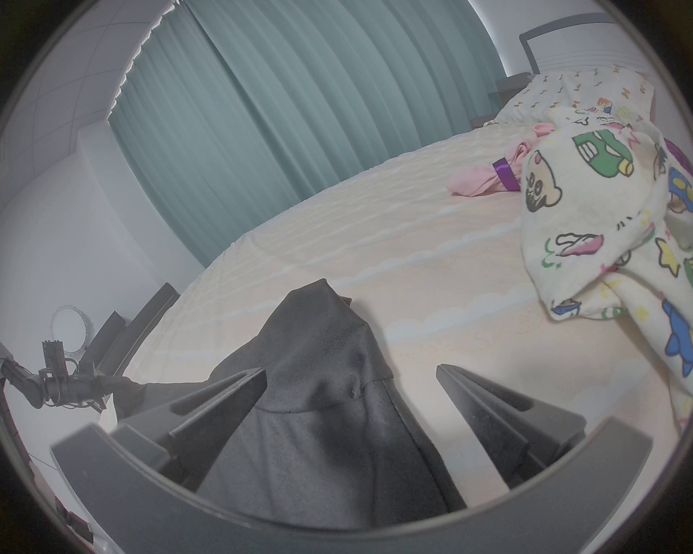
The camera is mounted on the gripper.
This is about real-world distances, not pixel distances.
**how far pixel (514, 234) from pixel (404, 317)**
4.9 in

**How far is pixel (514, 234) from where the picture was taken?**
5.0 in

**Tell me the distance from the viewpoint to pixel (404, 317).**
5.1 in

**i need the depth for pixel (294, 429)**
3.6 in

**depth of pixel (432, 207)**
9.2 in

